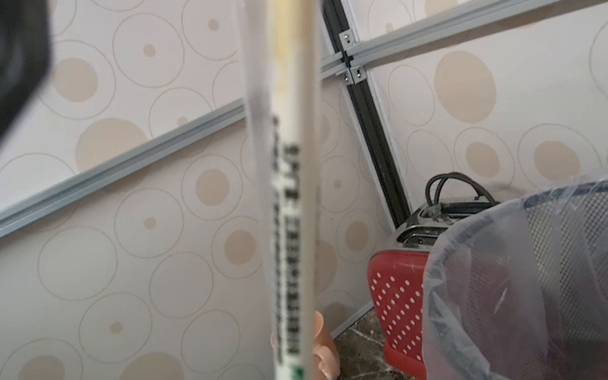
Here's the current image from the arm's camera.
Input: Camera distance of the packaging seen at x=284, y=223?
1) 6.0 cm 2) 18.5 cm 3) 3.4 cm 4) 10.5 cm
Output: 1
Input: How much distance separates the camera from the spot at x=485, y=276?
1) 35.4 cm 2) 59.6 cm 3) 21.1 cm 4) 12.5 cm
Output: 1
Input: Along the viewing direction, how far away is the spot at x=399, y=26?
1) 116.7 cm 2) 64.7 cm
Output: 2
Input: how far away is the spot at x=196, y=277 from the camera in this shot
1) 338.2 cm 2) 68.3 cm 3) 198.4 cm 4) 116.4 cm
Output: 2
Input: Please give distance of the packaging seen at x=284, y=223 from the spot at x=399, y=26.
1) 65.6 cm 2) 119.6 cm
Output: 1
